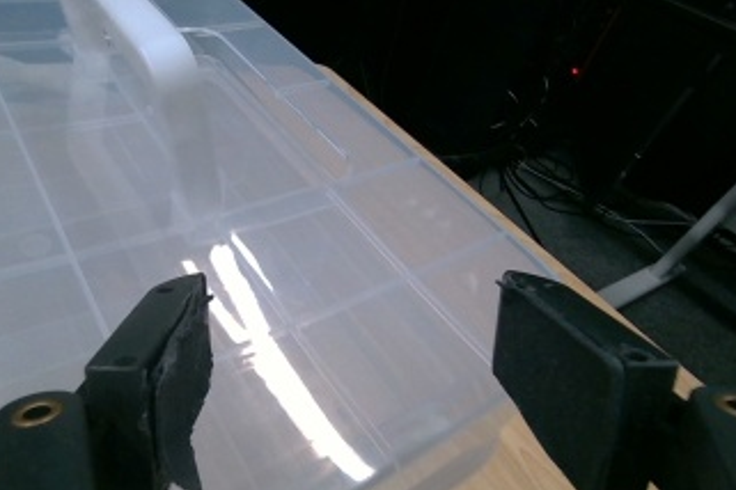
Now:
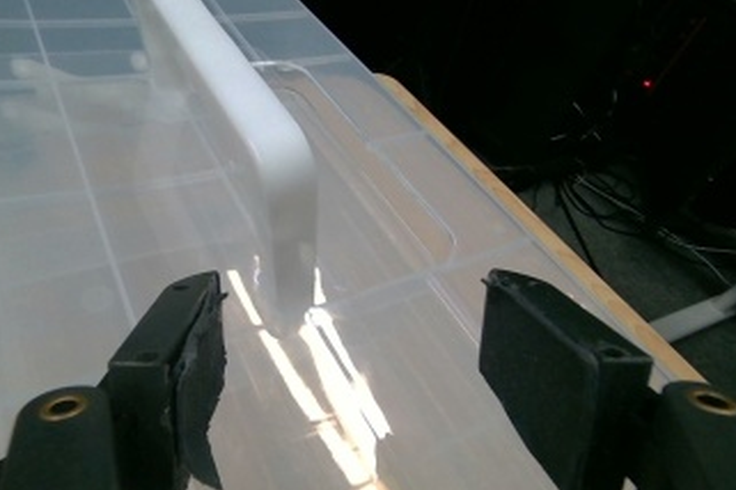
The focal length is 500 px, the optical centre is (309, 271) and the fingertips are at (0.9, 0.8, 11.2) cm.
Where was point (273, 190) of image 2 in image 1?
[165, 93]
